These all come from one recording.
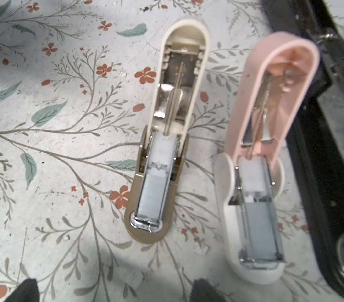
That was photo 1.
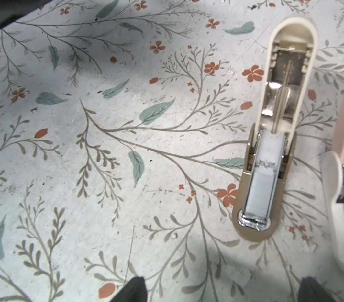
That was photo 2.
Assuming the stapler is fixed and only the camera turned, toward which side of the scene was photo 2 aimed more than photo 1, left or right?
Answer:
left
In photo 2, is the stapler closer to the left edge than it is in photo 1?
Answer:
no
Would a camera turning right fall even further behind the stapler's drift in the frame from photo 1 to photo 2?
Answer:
no
